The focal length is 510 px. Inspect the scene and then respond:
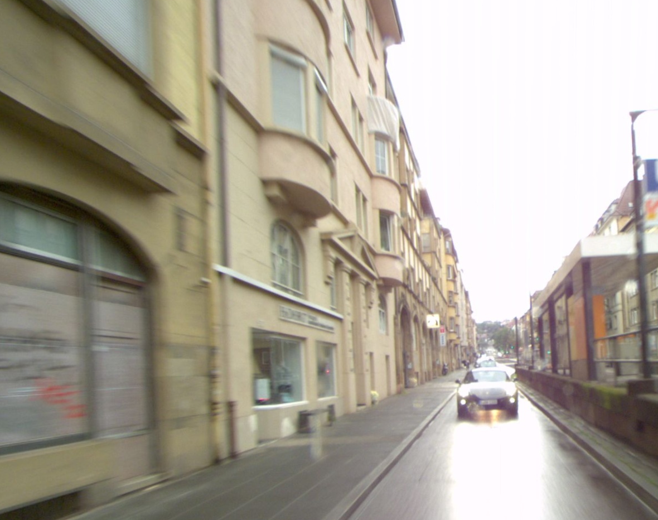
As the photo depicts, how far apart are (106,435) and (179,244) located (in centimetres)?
278

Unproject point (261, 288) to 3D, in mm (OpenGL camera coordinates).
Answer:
(-1166, -587, -10692)

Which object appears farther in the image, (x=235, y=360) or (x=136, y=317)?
(x=235, y=360)

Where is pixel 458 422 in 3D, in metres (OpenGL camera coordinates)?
(3.34, -4.22, -12.72)

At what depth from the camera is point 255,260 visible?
35.1 feet

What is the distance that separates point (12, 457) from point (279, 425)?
5.65m

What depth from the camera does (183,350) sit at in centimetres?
800

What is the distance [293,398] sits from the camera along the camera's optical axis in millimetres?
12546

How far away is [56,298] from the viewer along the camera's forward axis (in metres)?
6.48

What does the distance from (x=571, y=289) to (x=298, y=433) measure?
7388mm

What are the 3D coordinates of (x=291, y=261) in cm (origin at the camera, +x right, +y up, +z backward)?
(-74, -8, -1313)

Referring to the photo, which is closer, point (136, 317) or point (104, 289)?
point (104, 289)

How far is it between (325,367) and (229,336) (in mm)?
5885

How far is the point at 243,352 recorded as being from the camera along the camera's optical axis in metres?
9.75

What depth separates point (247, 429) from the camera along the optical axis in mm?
9395

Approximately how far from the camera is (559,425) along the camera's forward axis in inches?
396

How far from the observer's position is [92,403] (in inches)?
262

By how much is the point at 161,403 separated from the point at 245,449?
7.85ft

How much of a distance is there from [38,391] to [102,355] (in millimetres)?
1049

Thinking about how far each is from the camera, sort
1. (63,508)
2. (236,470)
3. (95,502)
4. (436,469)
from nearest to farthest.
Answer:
(63,508), (95,502), (436,469), (236,470)

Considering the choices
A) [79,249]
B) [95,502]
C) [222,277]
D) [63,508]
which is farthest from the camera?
[222,277]

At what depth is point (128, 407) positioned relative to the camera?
7240 mm

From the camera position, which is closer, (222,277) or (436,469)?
(436,469)
